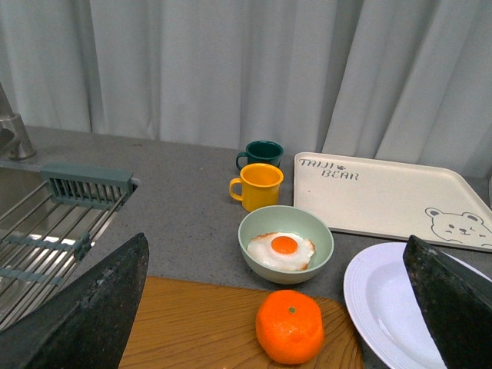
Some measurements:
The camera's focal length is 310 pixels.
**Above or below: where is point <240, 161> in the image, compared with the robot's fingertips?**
In the image, point <240, 161> is above the robot's fingertips.

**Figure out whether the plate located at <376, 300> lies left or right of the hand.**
That's right.

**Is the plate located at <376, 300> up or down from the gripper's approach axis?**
Go down.

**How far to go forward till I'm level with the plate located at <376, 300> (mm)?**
197 mm ahead.

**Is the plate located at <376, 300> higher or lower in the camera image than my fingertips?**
The plate located at <376, 300> is lower in the camera image.

